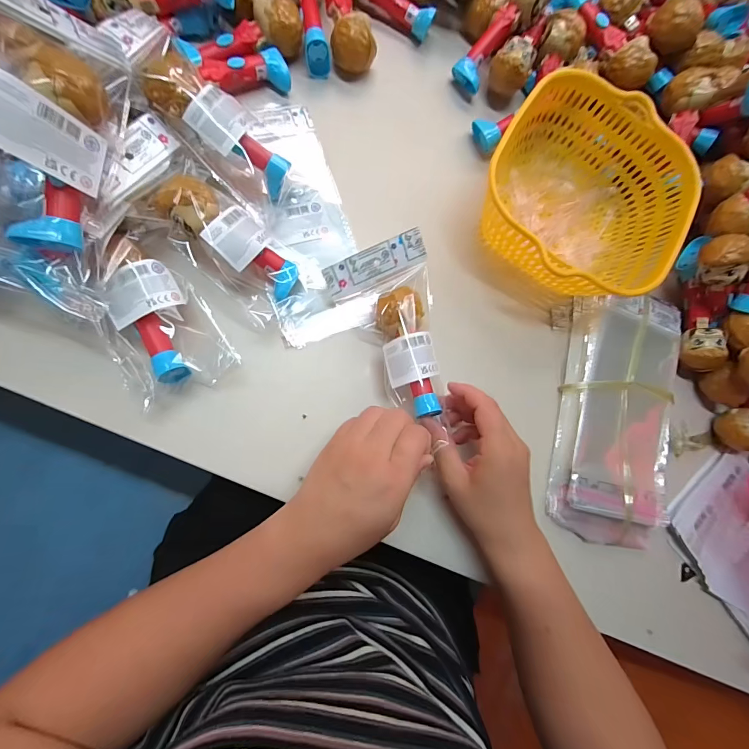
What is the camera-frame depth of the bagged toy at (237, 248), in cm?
31.3
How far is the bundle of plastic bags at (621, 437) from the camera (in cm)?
37.4
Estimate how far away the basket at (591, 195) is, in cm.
37.5
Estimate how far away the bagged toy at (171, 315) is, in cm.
29.3
